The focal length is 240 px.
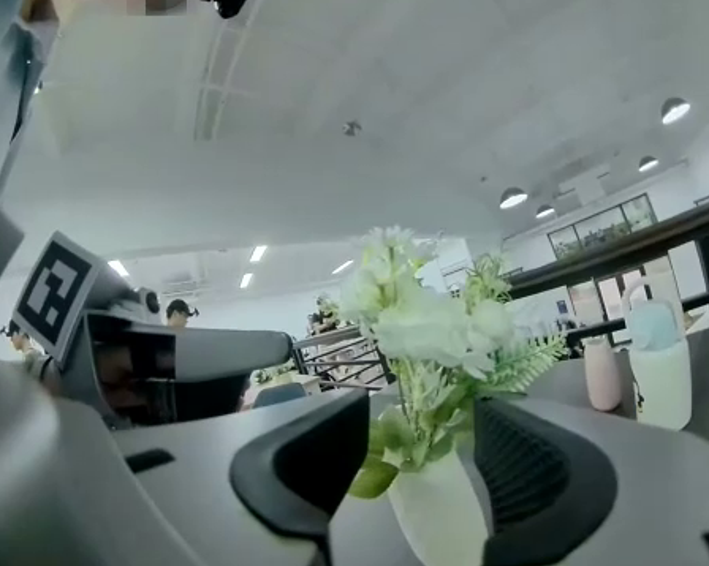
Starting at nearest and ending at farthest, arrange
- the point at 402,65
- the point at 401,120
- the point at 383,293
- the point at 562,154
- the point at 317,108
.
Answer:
the point at 383,293 < the point at 402,65 < the point at 317,108 < the point at 401,120 < the point at 562,154

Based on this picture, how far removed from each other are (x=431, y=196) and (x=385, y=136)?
152.7 cm

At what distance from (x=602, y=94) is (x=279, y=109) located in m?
5.07

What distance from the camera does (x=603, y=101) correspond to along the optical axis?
2031mm

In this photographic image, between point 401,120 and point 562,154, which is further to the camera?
point 562,154

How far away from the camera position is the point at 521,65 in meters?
1.92

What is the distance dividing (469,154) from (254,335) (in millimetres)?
4716

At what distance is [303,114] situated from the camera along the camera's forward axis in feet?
8.64

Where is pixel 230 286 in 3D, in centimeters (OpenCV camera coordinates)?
(-324.5, 11.6, 620.0)

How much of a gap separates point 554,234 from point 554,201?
1051mm

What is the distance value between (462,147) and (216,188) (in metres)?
3.79

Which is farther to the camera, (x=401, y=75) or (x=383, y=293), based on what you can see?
(x=401, y=75)

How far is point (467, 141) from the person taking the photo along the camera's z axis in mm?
3359

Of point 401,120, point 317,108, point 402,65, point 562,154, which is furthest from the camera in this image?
point 562,154

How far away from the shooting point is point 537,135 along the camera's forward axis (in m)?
3.10

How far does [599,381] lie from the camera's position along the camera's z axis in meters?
0.24

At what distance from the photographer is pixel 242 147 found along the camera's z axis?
2.66m

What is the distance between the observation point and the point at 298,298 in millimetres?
6559

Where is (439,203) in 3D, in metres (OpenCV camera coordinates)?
(1.610, -1.583, 4.311)

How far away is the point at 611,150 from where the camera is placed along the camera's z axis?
3.08 meters

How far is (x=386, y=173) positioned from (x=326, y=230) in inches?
56.71

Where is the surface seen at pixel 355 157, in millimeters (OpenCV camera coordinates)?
(-52, -1882, 3378)

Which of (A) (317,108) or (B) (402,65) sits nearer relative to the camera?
(B) (402,65)
